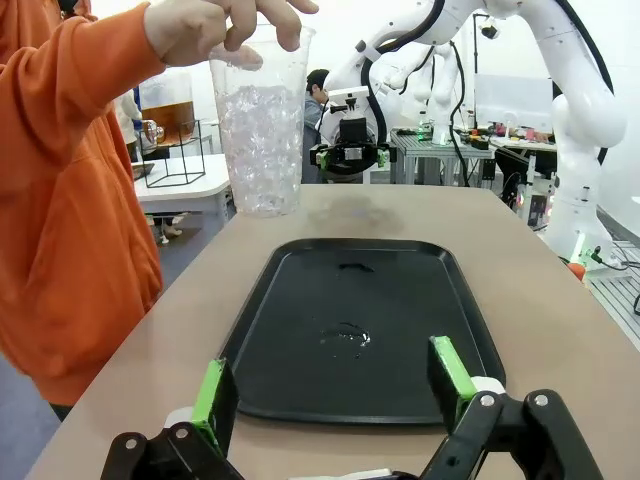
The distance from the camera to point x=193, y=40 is 238 millimetres.
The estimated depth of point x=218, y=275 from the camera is 497 millimetres.
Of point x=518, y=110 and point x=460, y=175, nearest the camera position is point x=518, y=110.
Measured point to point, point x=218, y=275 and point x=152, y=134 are 592 millimetres apart.
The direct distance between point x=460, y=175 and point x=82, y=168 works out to 2502 millimetres.
